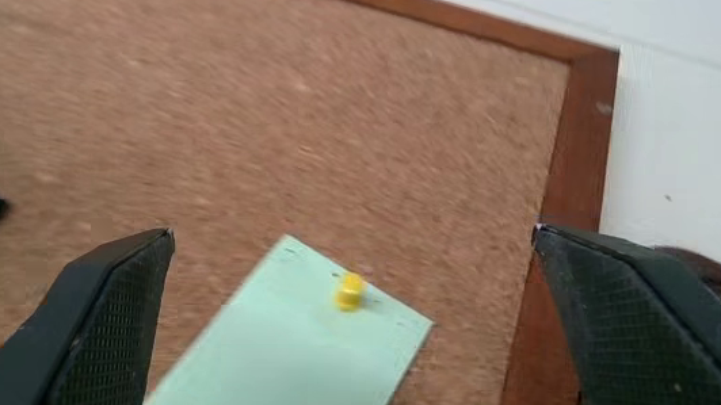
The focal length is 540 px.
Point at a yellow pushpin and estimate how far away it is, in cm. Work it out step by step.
Position in the image: (351, 290)
Edges: (343, 310), (357, 275)
Apparent size = √((357 - 343)² + (310 - 275)²) = 38 px
True size ≈ 1.1 cm
Depth = focal length × true size / apparent size = 540 × 1.1 / 38 = 15.6 cm
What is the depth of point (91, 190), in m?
0.171
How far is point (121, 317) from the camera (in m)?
0.078
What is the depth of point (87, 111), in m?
0.192
